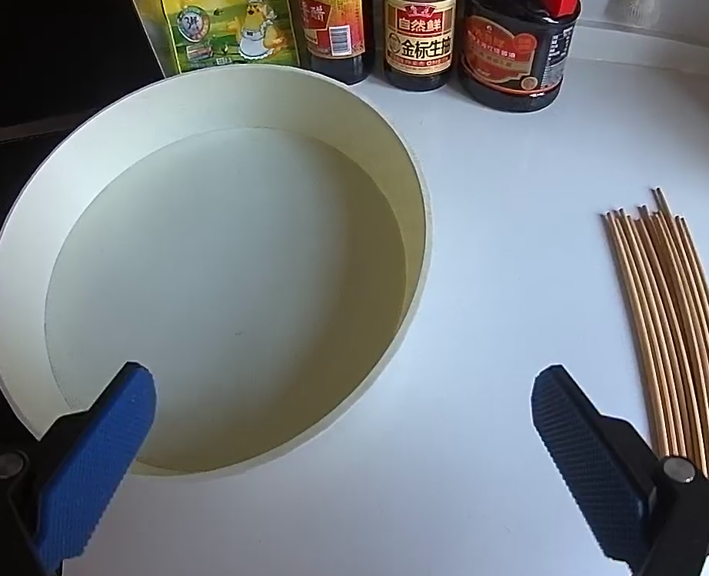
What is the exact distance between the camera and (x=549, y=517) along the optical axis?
0.239m

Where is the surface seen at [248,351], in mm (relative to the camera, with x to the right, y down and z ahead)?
(-62, 39, 274)

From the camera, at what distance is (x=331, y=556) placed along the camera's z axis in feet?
0.785

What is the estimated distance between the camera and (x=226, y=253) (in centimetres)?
30.6

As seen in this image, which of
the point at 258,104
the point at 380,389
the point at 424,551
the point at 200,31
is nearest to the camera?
the point at 424,551

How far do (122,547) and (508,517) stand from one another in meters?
0.235

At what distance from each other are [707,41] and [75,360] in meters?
0.690

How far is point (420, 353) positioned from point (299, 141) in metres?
0.183

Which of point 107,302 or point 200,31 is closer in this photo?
point 107,302

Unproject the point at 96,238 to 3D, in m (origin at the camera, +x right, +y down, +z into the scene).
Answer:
(-0.196, -0.033, 0.319)

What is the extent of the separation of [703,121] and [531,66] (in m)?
0.229

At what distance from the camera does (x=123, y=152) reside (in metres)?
0.338

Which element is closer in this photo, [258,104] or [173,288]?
[173,288]

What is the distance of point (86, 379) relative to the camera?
0.269 m

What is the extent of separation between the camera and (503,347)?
29.1 cm

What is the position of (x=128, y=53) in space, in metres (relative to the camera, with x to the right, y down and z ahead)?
(-0.211, -0.212, 0.360)

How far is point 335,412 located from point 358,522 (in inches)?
3.75

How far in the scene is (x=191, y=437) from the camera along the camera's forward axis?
0.251m

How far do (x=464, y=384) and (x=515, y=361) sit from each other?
0.037 m

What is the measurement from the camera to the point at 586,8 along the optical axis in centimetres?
38.1

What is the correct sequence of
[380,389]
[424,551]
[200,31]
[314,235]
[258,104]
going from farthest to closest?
[200,31] → [258,104] → [314,235] → [380,389] → [424,551]

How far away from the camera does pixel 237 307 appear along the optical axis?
0.945ft

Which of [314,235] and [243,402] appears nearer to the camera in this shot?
[243,402]
